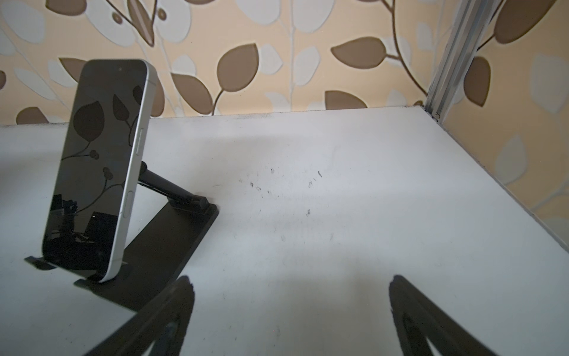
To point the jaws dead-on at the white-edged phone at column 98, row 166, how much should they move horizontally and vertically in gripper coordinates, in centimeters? 14.0 left, 2.7 up
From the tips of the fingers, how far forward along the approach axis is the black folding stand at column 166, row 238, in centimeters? 10.4
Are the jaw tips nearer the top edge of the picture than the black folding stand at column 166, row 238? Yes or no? No.
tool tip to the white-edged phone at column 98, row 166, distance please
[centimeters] 15.8
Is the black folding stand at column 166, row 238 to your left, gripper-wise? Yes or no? Yes.
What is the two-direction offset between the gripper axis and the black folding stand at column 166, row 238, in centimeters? 13.7 left, 7.0 down
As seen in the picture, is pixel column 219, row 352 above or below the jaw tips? Below.
